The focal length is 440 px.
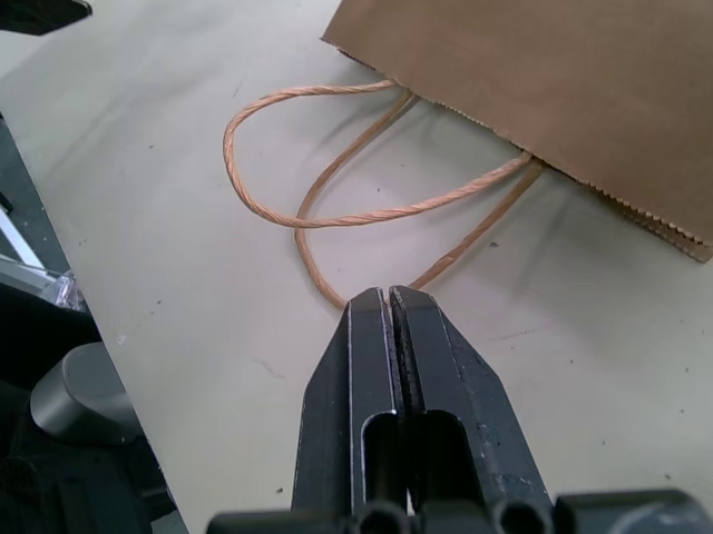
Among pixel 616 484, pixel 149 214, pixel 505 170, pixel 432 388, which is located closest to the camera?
pixel 432 388

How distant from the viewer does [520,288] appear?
0.452 feet

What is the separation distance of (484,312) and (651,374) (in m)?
0.047

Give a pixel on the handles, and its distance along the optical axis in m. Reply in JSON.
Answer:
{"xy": [319, 185], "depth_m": 0.188}

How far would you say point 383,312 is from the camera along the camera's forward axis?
0.266 feet

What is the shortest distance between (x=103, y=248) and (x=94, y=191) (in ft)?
0.160

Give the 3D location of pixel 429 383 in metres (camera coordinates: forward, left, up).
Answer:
(0.065, -0.012, -0.017)

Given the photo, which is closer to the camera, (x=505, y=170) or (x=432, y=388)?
(x=432, y=388)

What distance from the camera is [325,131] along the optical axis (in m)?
0.201

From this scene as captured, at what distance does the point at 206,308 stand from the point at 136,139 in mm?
146

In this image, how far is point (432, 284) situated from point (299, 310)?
0.050 m

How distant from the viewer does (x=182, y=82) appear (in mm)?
278

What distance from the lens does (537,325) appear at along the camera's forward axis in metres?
0.131

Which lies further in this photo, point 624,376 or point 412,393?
point 624,376

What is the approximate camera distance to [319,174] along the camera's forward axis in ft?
0.627

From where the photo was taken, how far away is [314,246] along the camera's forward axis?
17.3cm

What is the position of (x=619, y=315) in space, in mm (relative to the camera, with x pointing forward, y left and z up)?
(125, -77, -14)

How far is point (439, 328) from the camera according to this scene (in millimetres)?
76
